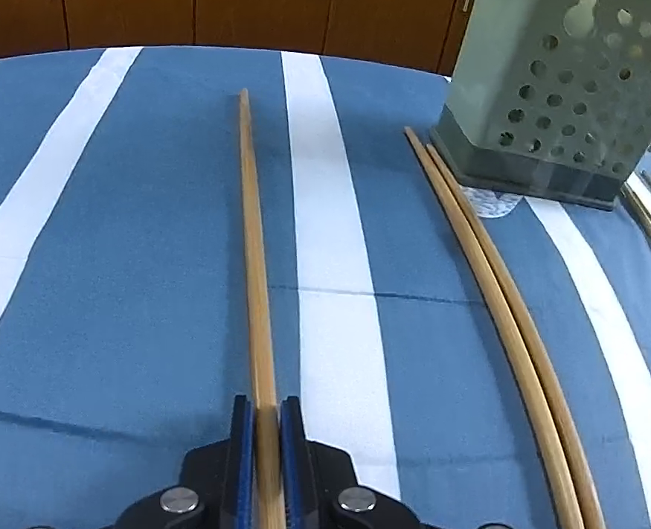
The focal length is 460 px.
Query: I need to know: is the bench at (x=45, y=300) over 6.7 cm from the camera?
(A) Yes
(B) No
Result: (A)
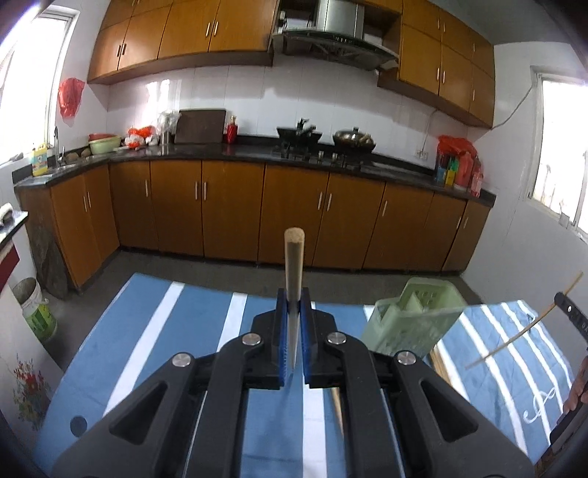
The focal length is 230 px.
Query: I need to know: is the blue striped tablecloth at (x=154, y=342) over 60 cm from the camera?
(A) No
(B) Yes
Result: (A)
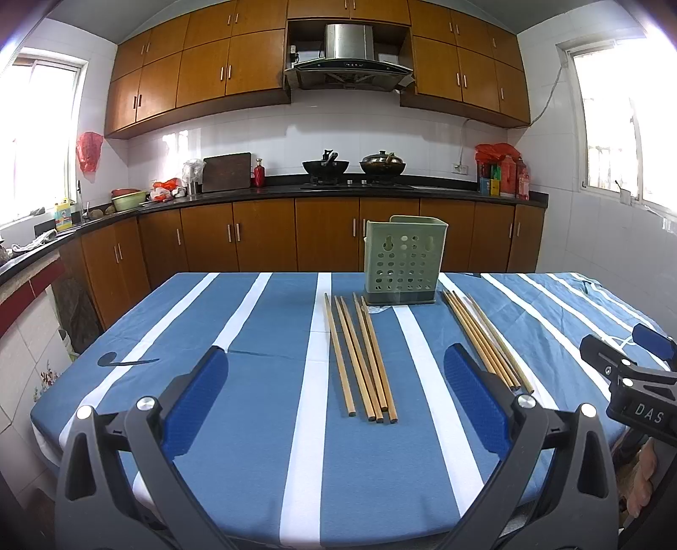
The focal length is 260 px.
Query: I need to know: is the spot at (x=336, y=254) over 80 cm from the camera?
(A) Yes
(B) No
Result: (A)
